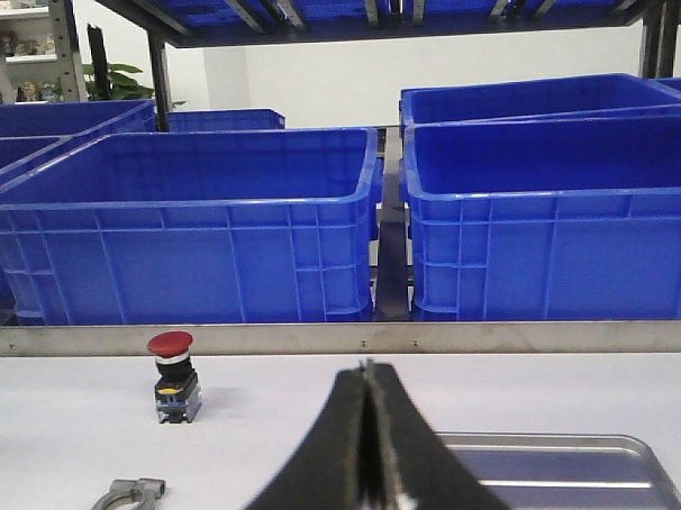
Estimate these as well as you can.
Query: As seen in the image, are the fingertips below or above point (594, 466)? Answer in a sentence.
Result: In the image, the fingertips are above point (594, 466).
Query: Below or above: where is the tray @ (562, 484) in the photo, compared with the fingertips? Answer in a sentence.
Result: The tray @ (562, 484) appears below the fingertips in the photo.
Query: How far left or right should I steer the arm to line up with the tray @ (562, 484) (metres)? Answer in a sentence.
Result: The side-to-side move that centers the gripper on the tray @ (562, 484) is 0.143 metres to the right.
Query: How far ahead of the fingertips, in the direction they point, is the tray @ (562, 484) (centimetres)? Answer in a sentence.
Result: Along the gripper's pointing direction, the tray @ (562, 484) lies ahead of the fingertips by 21.9 centimetres.
